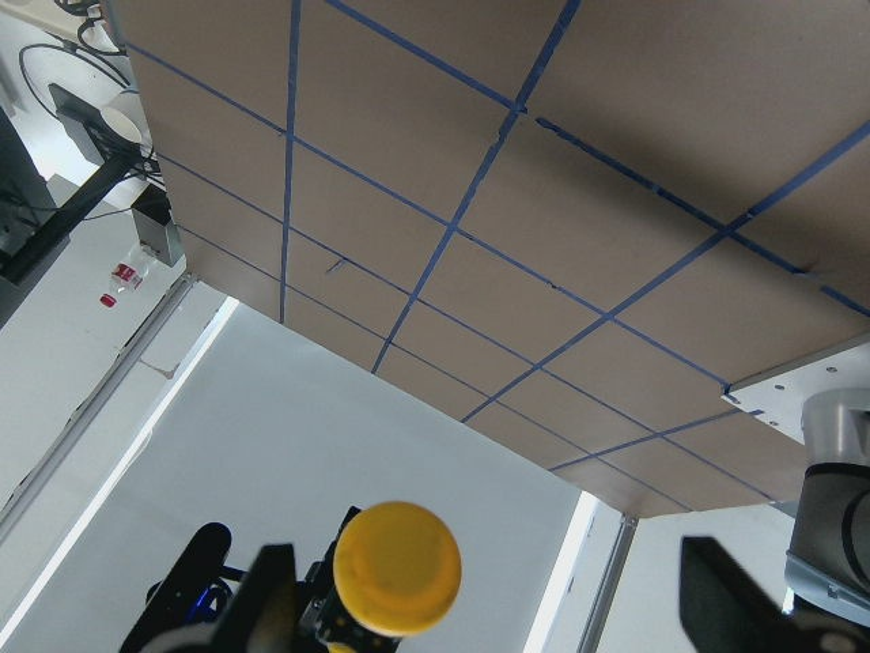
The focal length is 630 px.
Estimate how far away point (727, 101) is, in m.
0.51
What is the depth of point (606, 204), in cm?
66.9
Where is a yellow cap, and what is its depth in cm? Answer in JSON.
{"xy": [397, 567], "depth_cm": 20.3}
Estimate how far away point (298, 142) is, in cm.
82.1
